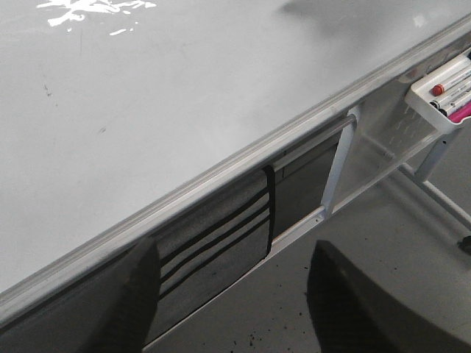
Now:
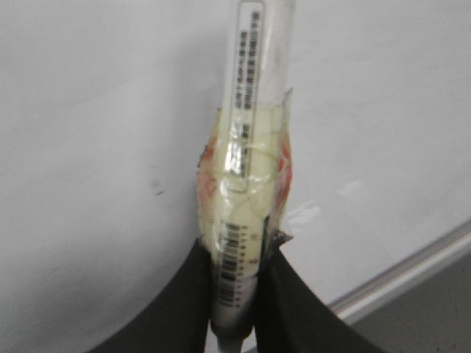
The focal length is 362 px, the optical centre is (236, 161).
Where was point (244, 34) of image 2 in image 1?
out of view
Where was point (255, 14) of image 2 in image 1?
out of view
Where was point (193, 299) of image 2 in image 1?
on the gripper
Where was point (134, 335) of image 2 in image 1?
on the gripper
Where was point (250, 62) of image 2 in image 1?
out of view
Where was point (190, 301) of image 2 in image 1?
on the gripper
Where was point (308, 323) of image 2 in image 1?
on the gripper
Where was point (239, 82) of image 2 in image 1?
out of view
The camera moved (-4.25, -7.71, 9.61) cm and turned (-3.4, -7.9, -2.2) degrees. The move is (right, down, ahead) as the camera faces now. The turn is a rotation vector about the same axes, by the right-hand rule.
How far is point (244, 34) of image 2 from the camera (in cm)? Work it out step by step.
Same point in image 1: out of view, so can't triangulate
Depth by eye ≈ 8.3 cm
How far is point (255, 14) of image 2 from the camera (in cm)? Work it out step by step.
Same point in image 1: out of view, so can't triangulate
Depth by eye ≈ 8.1 cm
